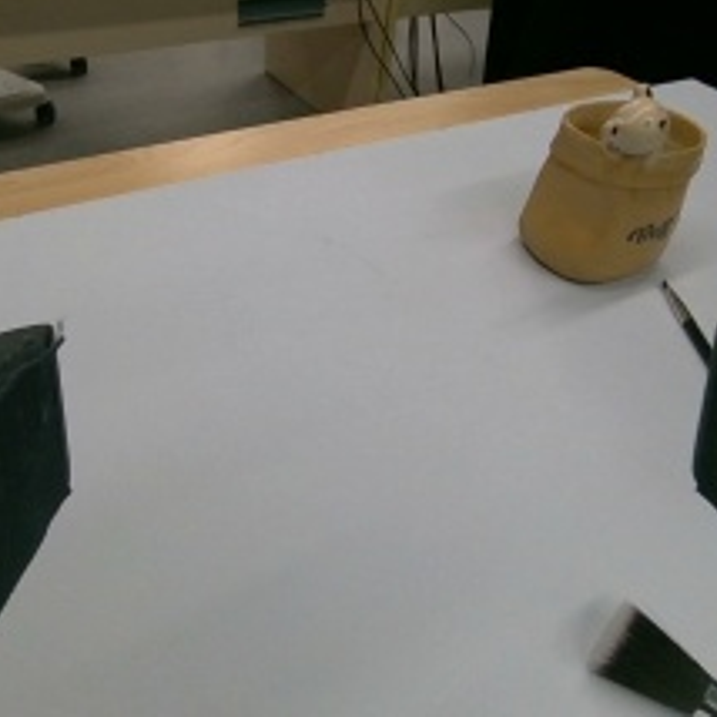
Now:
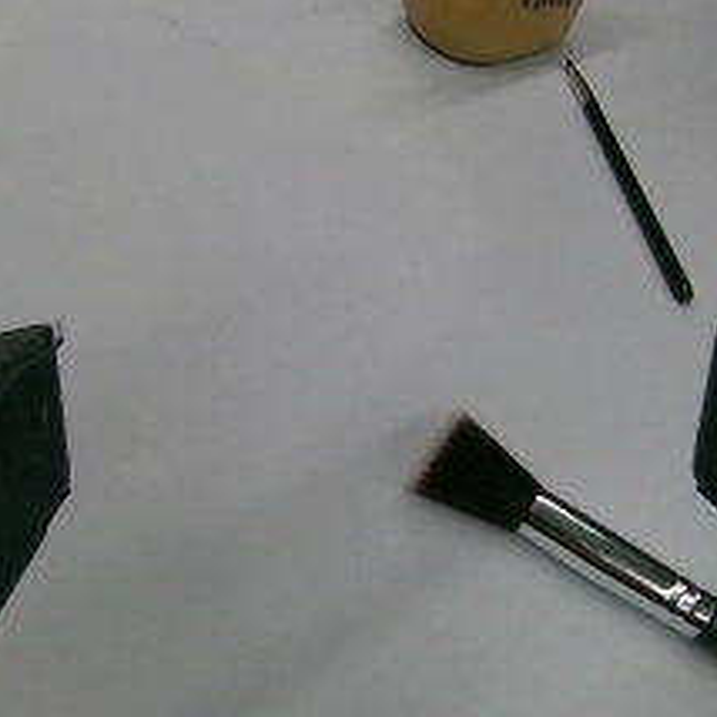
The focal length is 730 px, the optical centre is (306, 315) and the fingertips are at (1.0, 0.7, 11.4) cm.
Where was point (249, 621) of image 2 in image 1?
out of view
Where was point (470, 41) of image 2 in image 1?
[581, 265]
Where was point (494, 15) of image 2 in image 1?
[603, 246]
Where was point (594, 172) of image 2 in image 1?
[691, 373]
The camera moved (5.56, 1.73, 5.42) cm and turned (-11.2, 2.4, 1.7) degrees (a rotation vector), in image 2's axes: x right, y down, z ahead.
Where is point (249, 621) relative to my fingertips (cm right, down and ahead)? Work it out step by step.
Match in image 1: out of view, so can't triangulate
Depth by eye ≈ 17.1 cm
Right of the camera = (x − centre x) × depth ÷ focal length = (249 − 306) × 17.1 ÷ 730 = -1.3 cm
Down from the camera = (y − centre y) × depth ÷ focal length = (621 − 315) × 17.1 ÷ 730 = 7.2 cm
Offset = (right, down, depth) − fingertips = (-1.3, 7.2, 17.1) − (1.0, 0.7, 11.4) = (-2.3, 6.5, 5.7) cm
Between the fingers? no
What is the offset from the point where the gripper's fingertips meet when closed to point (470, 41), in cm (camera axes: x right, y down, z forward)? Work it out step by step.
Match in image 1: (581, 265)
Lens distortion: small
With the camera's turn undone = (581, 265) rotated by (11.2, -2.4, -1.7) degrees = (551, 112)
Shift in x = 551 − 470 = 81 px
Pixels from centre = 551 − 306 = 245 px
Depth = (focal length × move right − pixels from centre × move ahead) ÷ shift = (730 × 5.56 − 245 × 5.42) ÷ 81 = (4058.8 − 1327.9) ÷ 81 = 2730.9 ÷ 81 = 33.7 cm
Right of the camera = (x − centre x) × depth ÷ focal length = (470 − 306) × 33.7 ÷ 730 = 7.6 cm
Down from the camera = (y − centre y) × depth ÷ focal length = (41 − 315) × 33.7 ÷ 730 = -12.6 cm
Offset = (right, down, depth) − fingertips = (7.6, -12.6, 33.7) − (1.0, 0.7, 11.4) = (6.6, -13.3, 22.3) cm
Between the fingers? no
